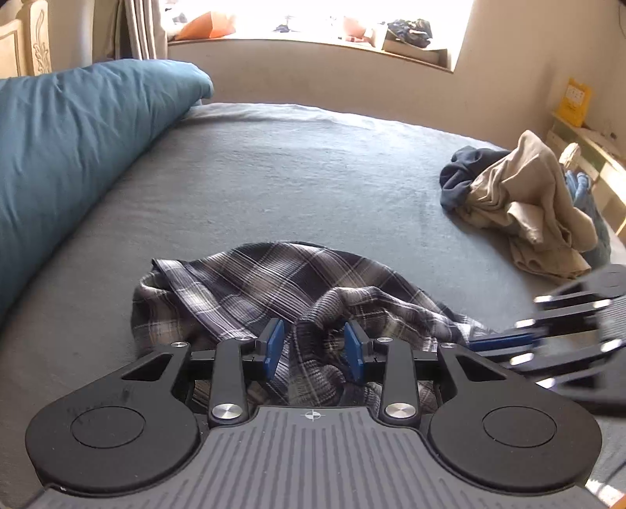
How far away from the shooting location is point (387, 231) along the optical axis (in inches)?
14.51

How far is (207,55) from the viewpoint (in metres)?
0.948

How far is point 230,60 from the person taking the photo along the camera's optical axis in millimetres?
984

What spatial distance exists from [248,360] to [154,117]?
47.3 centimetres

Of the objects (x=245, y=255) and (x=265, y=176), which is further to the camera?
(x=265, y=176)

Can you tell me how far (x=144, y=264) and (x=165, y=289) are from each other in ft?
0.298

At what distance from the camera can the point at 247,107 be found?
0.604 m

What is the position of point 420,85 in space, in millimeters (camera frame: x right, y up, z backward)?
(489, 807, -1101)

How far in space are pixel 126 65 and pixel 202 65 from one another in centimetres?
80.8

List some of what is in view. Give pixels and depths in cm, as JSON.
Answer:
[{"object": "grey bed", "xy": [313, 176], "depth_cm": 43.8}, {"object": "crumpled plaid garment", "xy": [282, 289], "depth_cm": 21.9}]

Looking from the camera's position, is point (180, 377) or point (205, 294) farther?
point (205, 294)

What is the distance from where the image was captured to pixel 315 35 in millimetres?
1166

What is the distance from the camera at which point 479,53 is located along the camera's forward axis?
955 millimetres

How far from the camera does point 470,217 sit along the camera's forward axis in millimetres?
400

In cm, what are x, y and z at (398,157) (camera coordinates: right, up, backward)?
(16.6, 20.2, -52.8)

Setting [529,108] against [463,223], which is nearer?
[463,223]

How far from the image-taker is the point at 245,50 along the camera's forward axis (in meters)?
0.964

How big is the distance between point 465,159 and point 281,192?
317 mm
